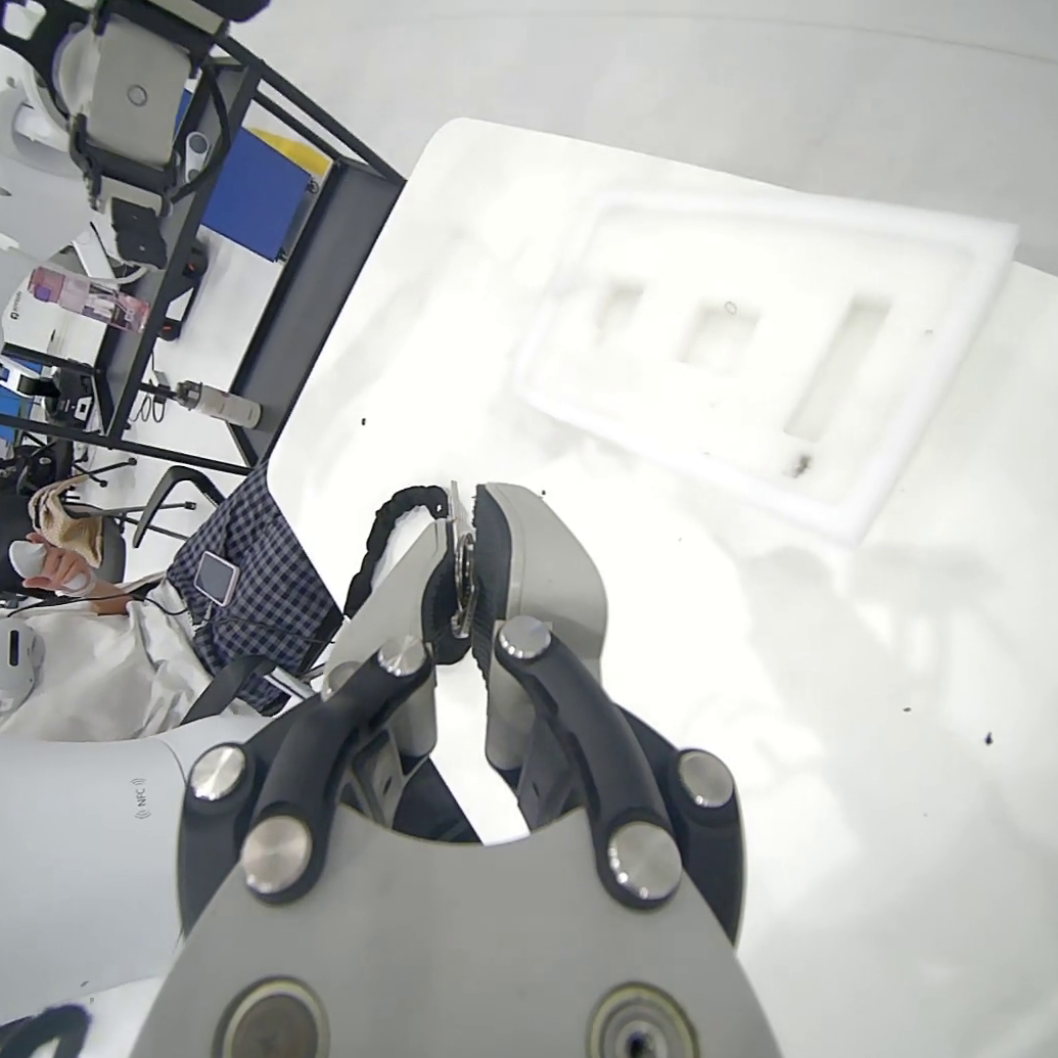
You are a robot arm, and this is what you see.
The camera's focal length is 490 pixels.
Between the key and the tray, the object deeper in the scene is the tray.
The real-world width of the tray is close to 21.0 centimetres.
